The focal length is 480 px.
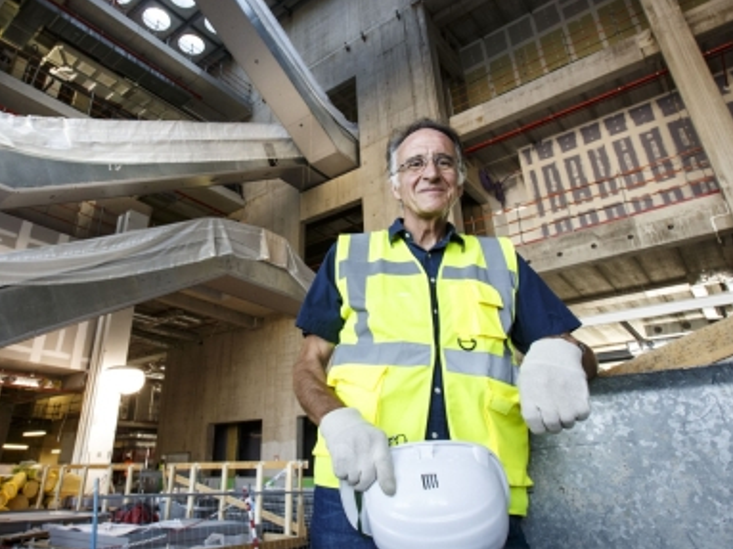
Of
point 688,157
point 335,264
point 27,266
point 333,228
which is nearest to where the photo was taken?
point 335,264

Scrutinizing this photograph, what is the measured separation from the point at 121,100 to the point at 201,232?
31.8ft

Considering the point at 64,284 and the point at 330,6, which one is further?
the point at 330,6

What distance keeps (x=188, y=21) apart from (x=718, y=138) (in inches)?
560

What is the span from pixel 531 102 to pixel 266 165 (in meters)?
6.05

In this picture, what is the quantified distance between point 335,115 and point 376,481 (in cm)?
1179

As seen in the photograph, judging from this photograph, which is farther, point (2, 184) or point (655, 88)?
point (655, 88)

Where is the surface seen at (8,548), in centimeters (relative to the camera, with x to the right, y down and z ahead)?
(-530, 401, 686)

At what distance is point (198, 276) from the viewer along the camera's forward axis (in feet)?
27.8

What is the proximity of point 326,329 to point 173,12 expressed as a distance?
16.2 meters

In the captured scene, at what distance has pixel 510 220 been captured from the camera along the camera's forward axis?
12.5 meters

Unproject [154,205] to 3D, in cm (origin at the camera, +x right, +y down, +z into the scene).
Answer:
(-660, -215, 1393)

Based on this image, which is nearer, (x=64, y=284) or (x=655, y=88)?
(x=64, y=284)

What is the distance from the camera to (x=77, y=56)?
42.0 ft

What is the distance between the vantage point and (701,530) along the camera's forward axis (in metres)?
1.31

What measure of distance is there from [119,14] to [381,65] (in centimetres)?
743

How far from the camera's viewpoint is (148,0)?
13.5m

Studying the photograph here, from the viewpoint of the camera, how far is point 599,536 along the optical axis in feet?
4.62

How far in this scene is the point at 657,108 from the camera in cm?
1075

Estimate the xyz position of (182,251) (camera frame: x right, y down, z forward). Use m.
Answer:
(-3.17, -0.41, 7.85)

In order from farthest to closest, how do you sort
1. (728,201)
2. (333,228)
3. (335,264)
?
(333,228) → (728,201) → (335,264)

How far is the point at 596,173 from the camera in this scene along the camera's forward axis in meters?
11.1

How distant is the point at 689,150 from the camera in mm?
10127
